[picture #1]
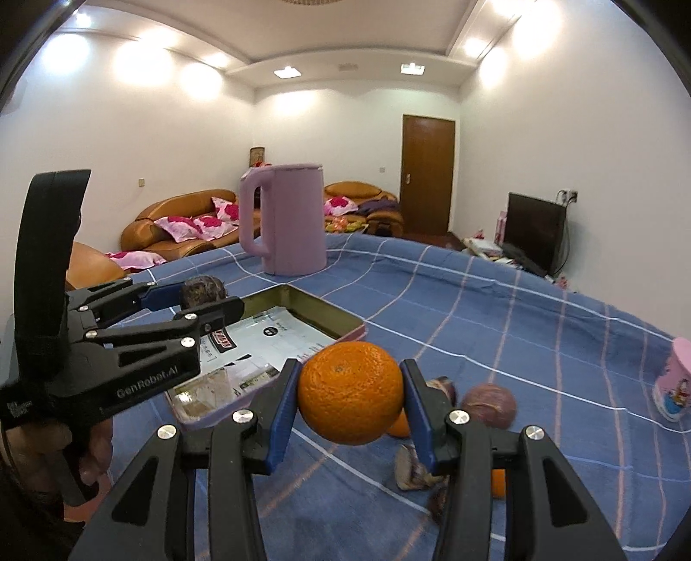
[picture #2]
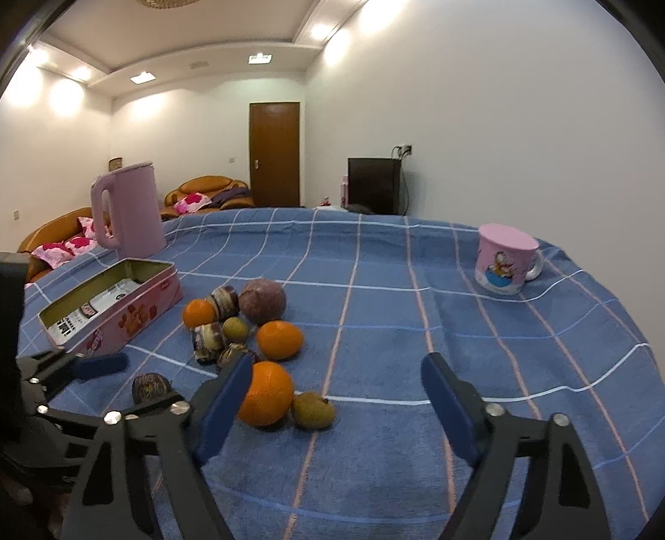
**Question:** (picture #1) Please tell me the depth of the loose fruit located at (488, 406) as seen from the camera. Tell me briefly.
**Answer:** The depth is 6.6 in.

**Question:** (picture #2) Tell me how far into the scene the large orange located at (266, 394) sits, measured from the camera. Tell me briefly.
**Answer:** Close to 5.5 in.

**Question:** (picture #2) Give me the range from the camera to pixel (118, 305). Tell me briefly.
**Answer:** Around 8.2 in.

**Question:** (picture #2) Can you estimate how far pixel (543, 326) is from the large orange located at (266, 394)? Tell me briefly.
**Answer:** approx 12.8 in

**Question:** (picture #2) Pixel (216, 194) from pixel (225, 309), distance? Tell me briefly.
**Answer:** Close to 147.9 in.

